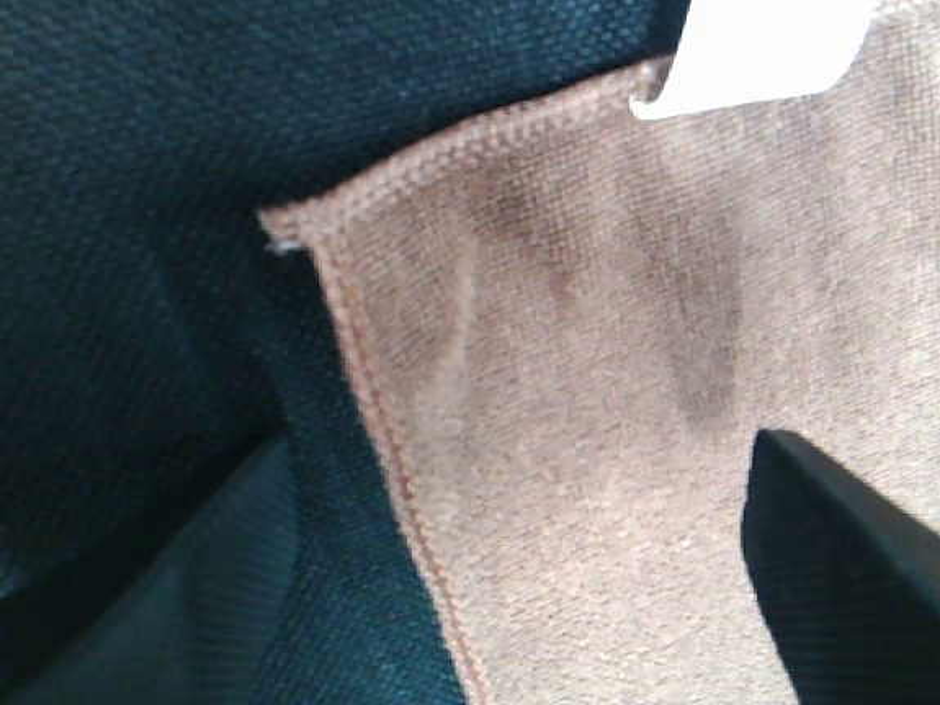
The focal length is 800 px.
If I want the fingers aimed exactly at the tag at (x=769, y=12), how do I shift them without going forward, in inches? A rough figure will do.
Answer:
1 to the right, 3 up
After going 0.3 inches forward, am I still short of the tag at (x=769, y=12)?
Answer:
yep
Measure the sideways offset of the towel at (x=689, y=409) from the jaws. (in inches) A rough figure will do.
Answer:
1 to the right
